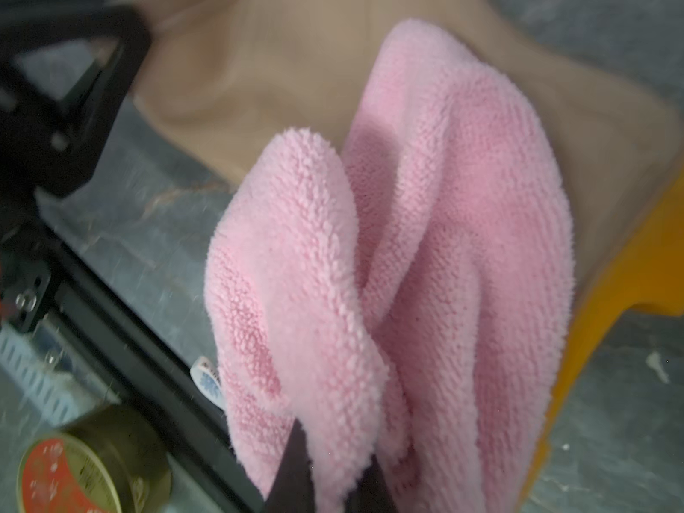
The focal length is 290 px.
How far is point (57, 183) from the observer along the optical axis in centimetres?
12.8

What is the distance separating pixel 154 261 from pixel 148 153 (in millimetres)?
77

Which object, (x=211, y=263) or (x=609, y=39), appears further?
(x=609, y=39)

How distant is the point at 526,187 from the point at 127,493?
0.275 m

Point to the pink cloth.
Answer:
[437,222]

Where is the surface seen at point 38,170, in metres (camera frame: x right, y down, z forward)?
(-0.136, -0.036, 0.121)

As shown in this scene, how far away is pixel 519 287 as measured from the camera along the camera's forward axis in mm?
93

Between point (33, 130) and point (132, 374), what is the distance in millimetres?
180

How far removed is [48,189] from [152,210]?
3.38 inches

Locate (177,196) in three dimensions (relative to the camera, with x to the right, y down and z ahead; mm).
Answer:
(-123, -42, 207)

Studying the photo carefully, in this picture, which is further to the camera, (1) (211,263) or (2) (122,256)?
(2) (122,256)

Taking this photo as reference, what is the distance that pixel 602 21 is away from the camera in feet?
0.491

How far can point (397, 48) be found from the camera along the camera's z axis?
11.8 centimetres

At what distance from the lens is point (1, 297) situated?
0.771 ft

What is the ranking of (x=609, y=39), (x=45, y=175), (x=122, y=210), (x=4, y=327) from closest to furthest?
1. (x=45, y=175)
2. (x=609, y=39)
3. (x=122, y=210)
4. (x=4, y=327)

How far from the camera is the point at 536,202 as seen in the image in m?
0.094

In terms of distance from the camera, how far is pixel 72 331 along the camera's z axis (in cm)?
23.4

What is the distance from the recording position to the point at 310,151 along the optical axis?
0.078 metres
